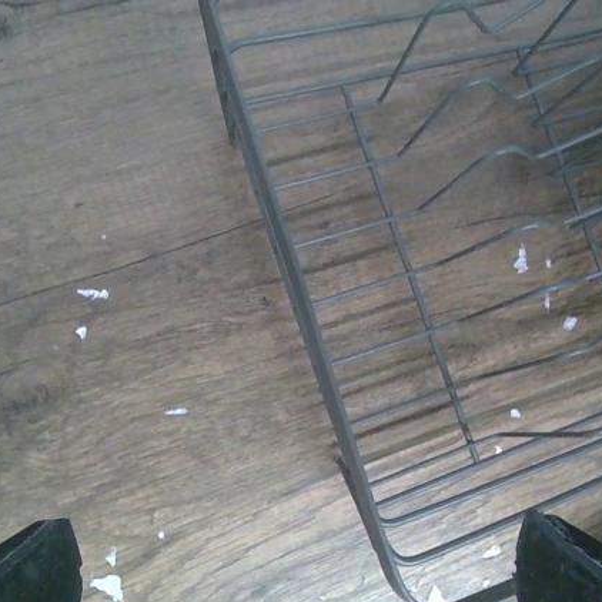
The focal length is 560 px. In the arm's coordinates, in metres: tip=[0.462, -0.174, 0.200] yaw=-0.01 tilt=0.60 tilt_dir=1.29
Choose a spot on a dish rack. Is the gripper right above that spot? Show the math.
Dish rack: at (502, 210)
Where the gripper would land: (230, 469)
Gap right in the picture: about 0.155 m
Gap up in the picture: about 0.141 m
Picture right, in the arm's axes = (cos(yaw), sin(yaw)) = (cos(-0.01), sin(-0.01)) = (1.000, -0.010)
Picture up, in the arm's axes = (-sin(yaw), cos(yaw)) = (0.010, 1.000)
Move = gap right * picture right + gap up * picture up = 0.155 * (1.000, -0.010) + 0.141 * (0.010, 1.000) = (0.156, 0.139) m
Goal = tip + move = (0.462, -0.174) + (0.156, 0.139) = (0.618, -0.035) m
Distance to move = sqrt(0.156^2 + 0.139^2) = 0.209 m
Lined up (within 0.02 m)? 0.209 >= 0.02, so no
